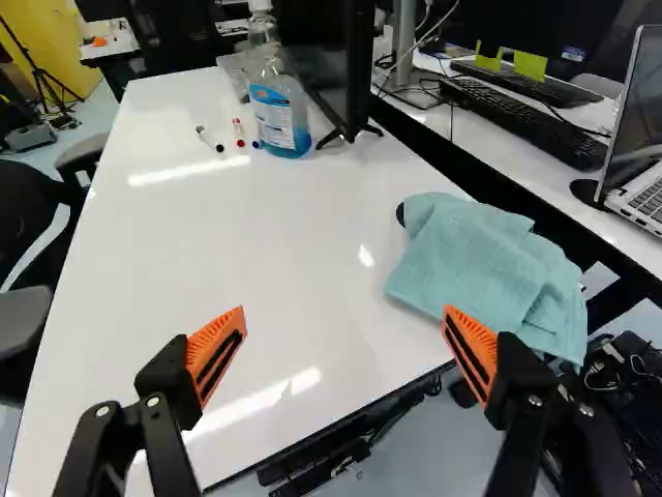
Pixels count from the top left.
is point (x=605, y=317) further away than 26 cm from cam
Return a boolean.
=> True
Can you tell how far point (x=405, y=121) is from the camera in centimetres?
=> The depth is 61.0 cm.
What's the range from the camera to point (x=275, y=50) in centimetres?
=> Around 38.6 cm.
